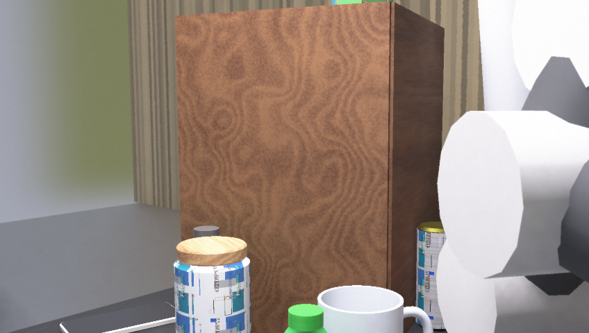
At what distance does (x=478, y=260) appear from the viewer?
1.239ft

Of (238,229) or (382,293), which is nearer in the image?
(382,293)

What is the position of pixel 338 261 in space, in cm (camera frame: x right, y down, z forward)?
(5.1, 11.1, 71.7)

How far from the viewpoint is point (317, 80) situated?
0.704 meters

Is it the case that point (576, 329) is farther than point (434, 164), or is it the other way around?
point (434, 164)

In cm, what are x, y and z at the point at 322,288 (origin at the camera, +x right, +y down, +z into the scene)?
(3.3, 14.4, 72.9)

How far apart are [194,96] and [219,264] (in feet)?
0.813

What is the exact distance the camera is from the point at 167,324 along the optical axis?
2.687ft

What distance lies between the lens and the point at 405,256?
758mm

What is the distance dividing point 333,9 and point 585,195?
1.381 ft

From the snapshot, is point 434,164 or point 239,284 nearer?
point 239,284

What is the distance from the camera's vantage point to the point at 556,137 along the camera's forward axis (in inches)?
13.72

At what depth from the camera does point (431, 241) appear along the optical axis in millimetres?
776

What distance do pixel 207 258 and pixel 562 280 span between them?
0.325 m

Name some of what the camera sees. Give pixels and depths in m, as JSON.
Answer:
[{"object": "jar", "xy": [212, 286], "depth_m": 0.614}]

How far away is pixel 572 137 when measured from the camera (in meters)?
0.351

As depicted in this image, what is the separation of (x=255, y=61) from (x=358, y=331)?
0.340m

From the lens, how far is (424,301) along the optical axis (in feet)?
2.595
